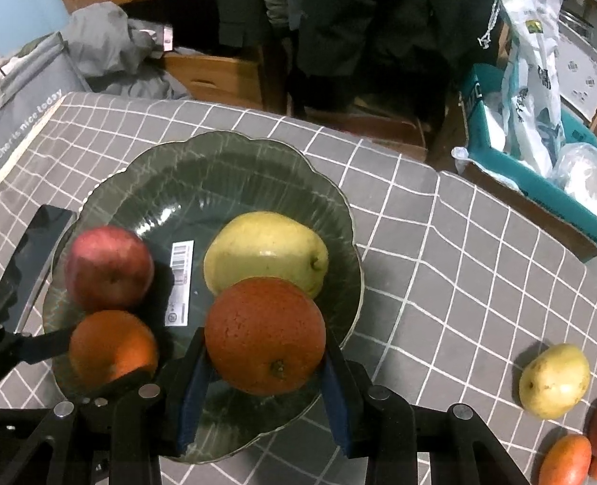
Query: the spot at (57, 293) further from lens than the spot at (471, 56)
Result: nope
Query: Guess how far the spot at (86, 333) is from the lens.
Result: about 142 millimetres
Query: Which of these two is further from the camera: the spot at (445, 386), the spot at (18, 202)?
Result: the spot at (18, 202)
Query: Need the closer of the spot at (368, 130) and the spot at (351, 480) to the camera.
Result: the spot at (351, 480)
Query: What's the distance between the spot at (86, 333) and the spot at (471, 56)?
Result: about 603 millimetres
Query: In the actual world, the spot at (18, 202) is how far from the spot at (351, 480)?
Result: about 479 millimetres
